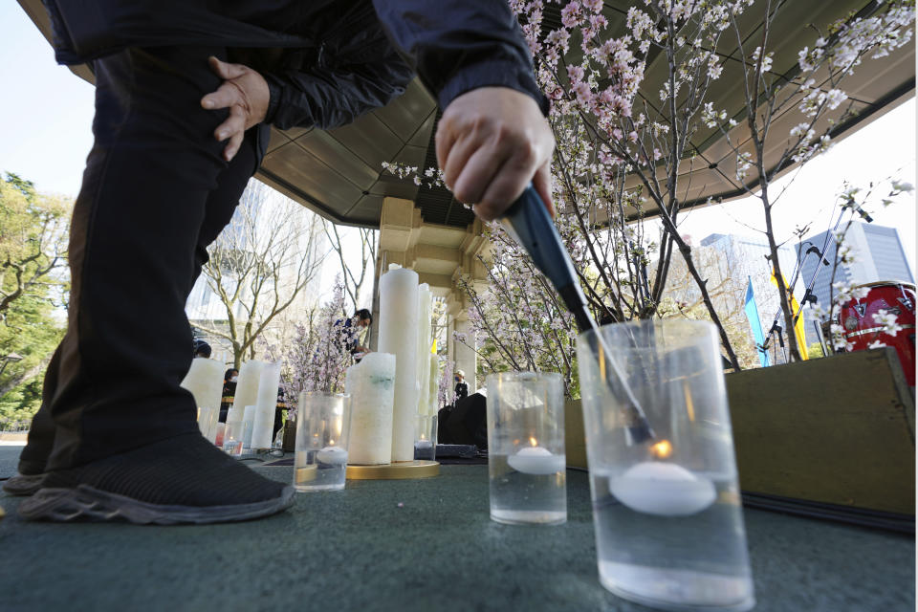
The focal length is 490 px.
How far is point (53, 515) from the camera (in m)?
0.520
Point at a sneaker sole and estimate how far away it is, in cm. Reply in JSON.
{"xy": [138, 510], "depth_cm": 50.8}
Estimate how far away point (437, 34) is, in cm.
50.6
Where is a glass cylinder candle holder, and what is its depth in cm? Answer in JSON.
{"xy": [527, 448], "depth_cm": 56.4}
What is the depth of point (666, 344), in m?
0.352
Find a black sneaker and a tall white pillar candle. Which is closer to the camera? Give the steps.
Black sneaker: at (159, 488), depth ~ 51.8 cm
Tall white pillar candle: at (402, 351), depth ~ 105.8 cm
Depths: 51.8 < 105.8
Answer: black sneaker
